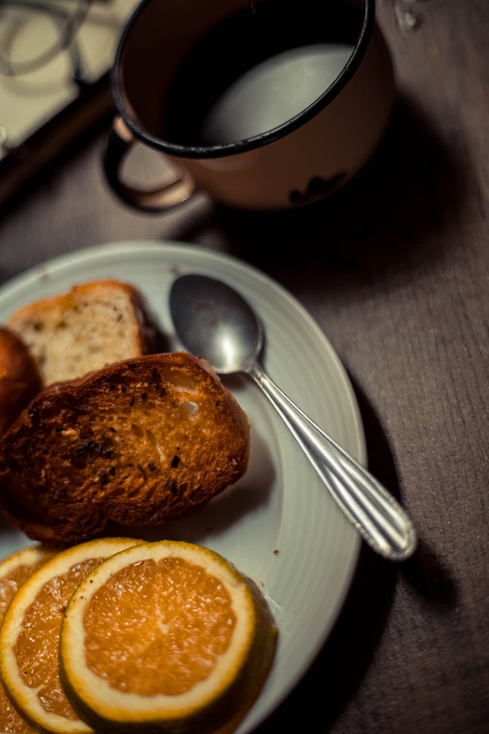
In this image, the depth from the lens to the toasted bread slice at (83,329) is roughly 41 centimeters.
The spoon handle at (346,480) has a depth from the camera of 34 centimeters.
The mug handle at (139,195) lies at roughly 42 centimeters from the camera.
